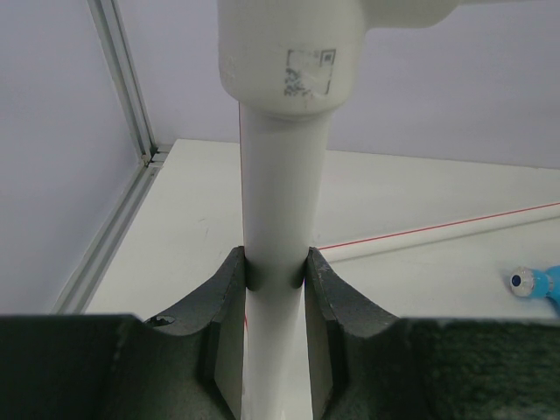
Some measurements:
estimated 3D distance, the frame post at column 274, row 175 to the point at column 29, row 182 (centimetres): 44.2
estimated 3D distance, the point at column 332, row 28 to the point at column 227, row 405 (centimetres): 8.4
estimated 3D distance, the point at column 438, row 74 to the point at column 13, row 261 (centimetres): 63.9
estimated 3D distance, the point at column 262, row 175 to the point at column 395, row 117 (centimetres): 56.5
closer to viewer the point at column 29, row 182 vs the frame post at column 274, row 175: frame post at column 274, row 175
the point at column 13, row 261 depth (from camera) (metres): 0.397
